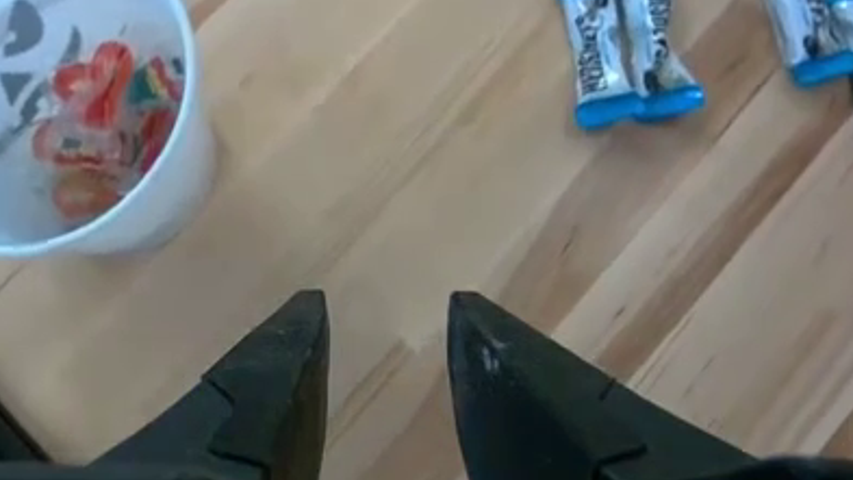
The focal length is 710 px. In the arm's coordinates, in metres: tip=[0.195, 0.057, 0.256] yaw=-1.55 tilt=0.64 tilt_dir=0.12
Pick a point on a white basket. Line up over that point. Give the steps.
White basket: at (33, 92)
Spot straight below the gripper: (390, 385)
Error right in the image ≈ -0.191 m
Error up in the image ≈ 0.157 m
Image right, in the arm's axes = (cos(yaw), sin(yaw)) = (cos(-1.55), sin(-1.55)) = (0.021, -1.000)
Image up, in the arm's axes = (-sin(yaw), cos(yaw)) = (1.000, 0.021)
Move = error right · image right + error up · image up = -0.191 · (0.021, -1.000) + 0.157 · (1.000, 0.021) = (0.153, 0.194) m
New position = tip + move = (0.195, 0.057) + (0.153, 0.194) = (0.348, 0.251) m
Length of the move = √(0.153² + 0.194²) = 0.247 m
Lined up already (within 0.02 m)? 0.247 ≥ 0.02, so no
